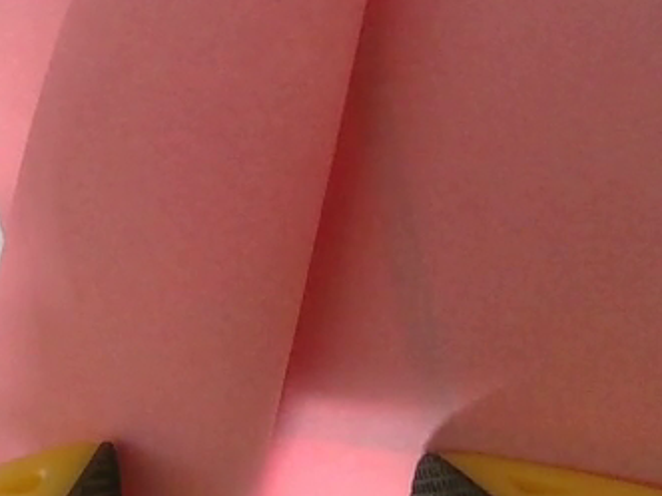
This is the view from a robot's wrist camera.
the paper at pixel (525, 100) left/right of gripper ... right
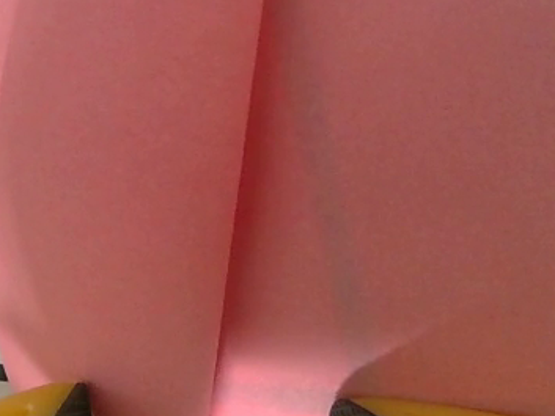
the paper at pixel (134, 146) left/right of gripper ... left
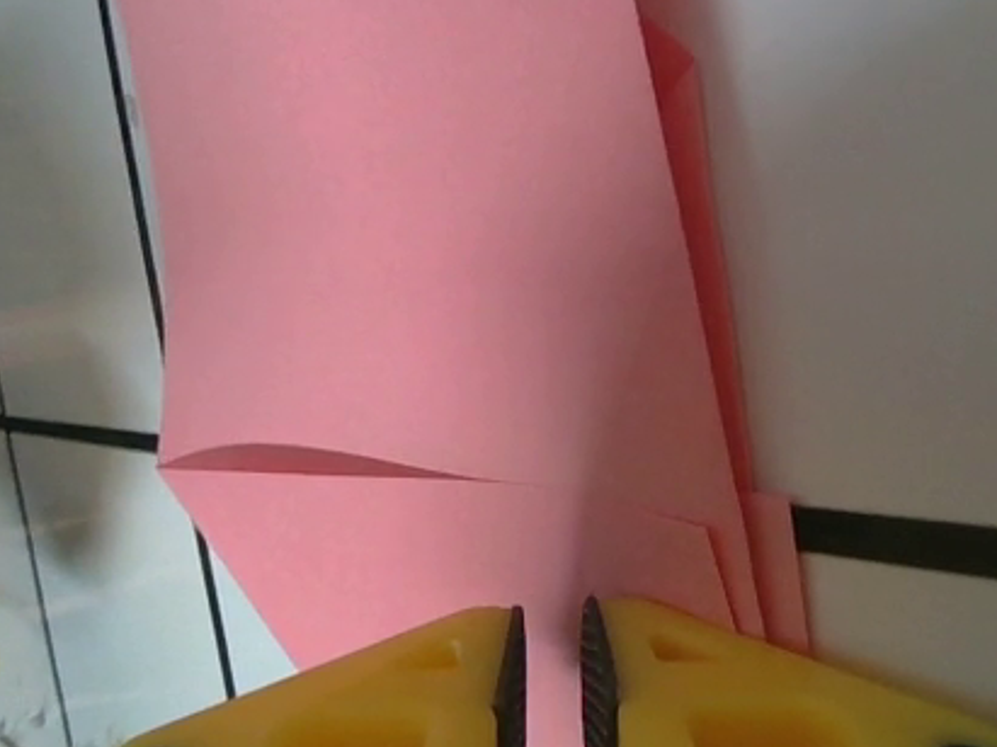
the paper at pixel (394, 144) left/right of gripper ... left
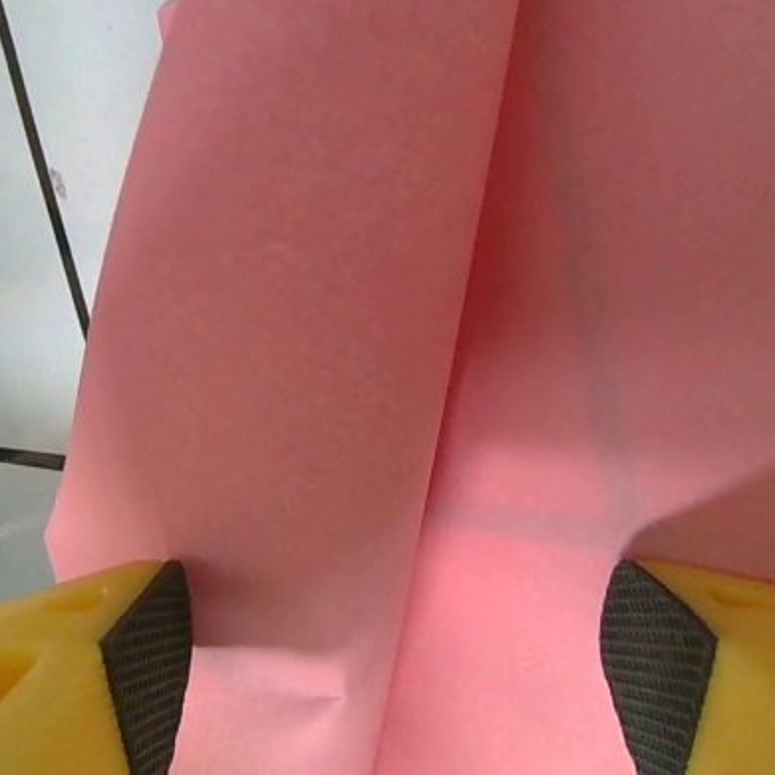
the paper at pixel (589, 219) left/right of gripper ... right
